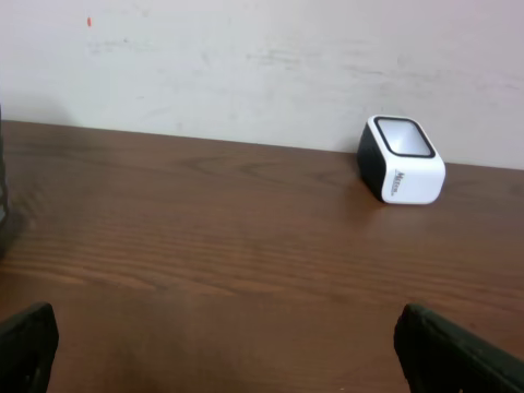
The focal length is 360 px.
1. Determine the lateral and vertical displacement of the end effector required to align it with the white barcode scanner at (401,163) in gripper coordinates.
right 23.2 centimetres, then down 9.3 centimetres
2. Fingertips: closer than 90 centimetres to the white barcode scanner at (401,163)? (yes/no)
yes
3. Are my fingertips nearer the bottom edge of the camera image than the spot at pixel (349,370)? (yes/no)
no
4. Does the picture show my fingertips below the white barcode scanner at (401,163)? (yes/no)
yes
